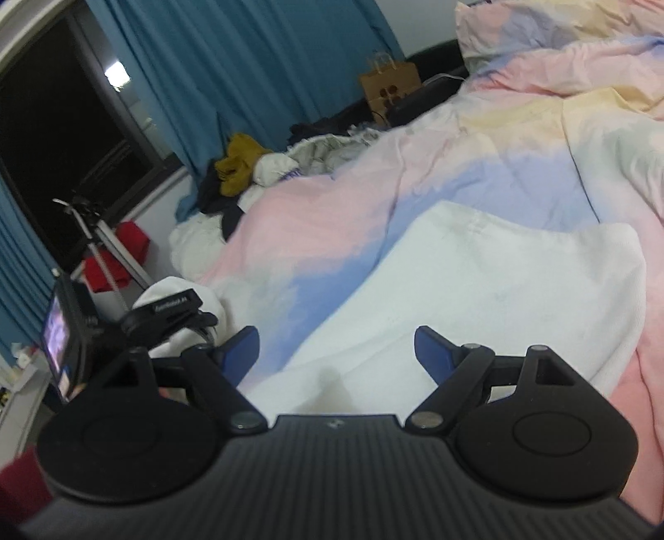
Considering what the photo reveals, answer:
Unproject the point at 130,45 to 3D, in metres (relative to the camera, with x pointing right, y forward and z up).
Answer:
(-1.050, 0.986, 1.078)

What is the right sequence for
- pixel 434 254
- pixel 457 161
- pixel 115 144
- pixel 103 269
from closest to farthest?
1. pixel 434 254
2. pixel 457 161
3. pixel 103 269
4. pixel 115 144

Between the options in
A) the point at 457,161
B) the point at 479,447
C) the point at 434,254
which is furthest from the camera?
the point at 457,161

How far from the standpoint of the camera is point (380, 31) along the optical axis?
1.572 meters

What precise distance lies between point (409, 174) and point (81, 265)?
1808mm

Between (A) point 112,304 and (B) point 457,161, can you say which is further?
(A) point 112,304

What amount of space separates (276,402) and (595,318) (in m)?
0.268

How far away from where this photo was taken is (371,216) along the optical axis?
0.413 meters

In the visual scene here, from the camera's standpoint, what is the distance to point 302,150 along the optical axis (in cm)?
110.0

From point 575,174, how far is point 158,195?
1685 millimetres

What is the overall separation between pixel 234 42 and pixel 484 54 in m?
1.241

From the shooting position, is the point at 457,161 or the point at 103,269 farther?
the point at 103,269

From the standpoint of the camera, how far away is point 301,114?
1.564m

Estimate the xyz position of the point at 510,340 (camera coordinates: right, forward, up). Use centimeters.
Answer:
(12.2, 19.3, -5.6)

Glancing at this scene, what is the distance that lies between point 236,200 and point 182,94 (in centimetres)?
69.9

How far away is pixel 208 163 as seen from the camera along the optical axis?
132.9 centimetres

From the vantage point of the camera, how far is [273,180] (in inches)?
41.15

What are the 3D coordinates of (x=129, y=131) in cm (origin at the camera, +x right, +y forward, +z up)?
(-120.4, 135.1, 74.6)

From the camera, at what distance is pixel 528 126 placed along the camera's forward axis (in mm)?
374

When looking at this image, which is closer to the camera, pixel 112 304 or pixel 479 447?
pixel 479 447

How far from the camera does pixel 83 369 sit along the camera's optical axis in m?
0.161

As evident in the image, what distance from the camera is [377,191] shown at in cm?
45.1

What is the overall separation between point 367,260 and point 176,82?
1.473 m
